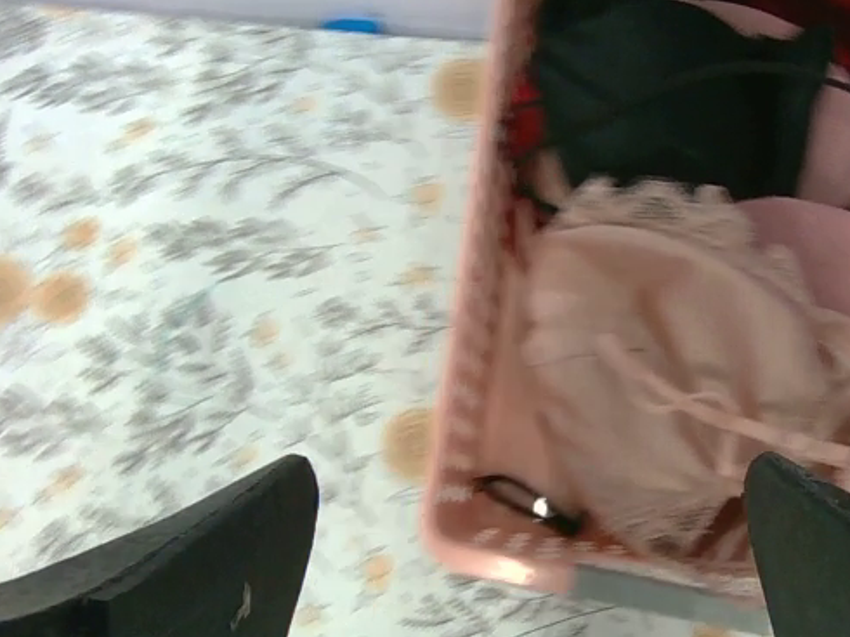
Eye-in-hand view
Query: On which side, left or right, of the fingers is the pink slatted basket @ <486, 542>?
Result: left
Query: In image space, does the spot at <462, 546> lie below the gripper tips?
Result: yes
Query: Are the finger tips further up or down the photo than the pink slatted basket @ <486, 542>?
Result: up
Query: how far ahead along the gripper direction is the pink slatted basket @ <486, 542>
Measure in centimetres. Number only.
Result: 7
